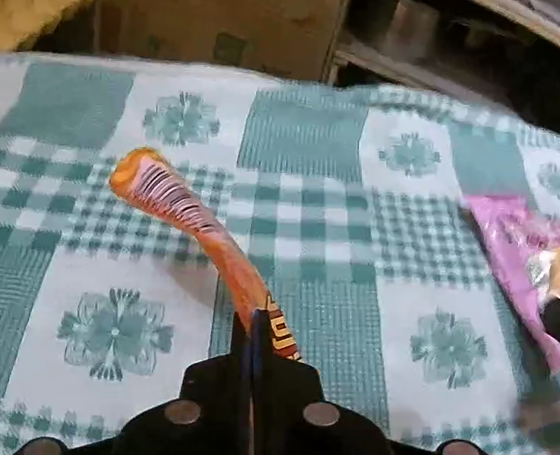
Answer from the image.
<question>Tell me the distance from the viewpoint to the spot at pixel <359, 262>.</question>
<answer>around 0.234m</answer>
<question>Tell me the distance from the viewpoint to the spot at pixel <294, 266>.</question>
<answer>around 0.223m</answer>
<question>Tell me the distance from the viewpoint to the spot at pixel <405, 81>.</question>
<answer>around 0.750m</answer>
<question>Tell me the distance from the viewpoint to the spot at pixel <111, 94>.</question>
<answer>around 0.272m</answer>
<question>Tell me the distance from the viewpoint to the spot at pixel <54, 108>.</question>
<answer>around 0.257m</answer>
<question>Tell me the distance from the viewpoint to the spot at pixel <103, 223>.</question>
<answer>around 0.213m</answer>
